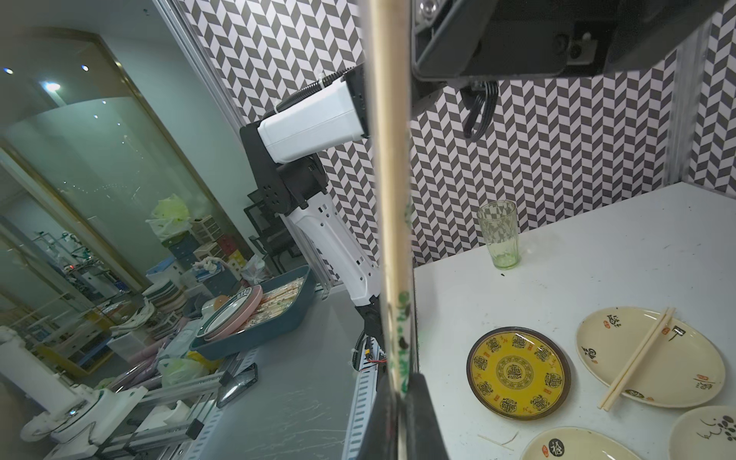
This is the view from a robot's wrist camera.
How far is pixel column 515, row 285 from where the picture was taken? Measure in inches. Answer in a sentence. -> Pixel column 515, row 285 sits 22.3 in from the camera.
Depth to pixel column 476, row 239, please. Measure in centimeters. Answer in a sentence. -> Pixel column 476, row 239 lies at roughly 75.6 cm from the camera.
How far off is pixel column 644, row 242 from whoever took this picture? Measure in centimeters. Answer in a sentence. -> From where the picture was taken, pixel column 644, row 242 is about 53.3 cm away.
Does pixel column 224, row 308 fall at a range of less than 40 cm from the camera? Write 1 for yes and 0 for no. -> 0
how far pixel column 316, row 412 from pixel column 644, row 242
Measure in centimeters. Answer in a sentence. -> The estimated distance from pixel column 644, row 242 to pixel column 316, row 412 is 73.5 cm.
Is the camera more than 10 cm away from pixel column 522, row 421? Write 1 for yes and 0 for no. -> 1
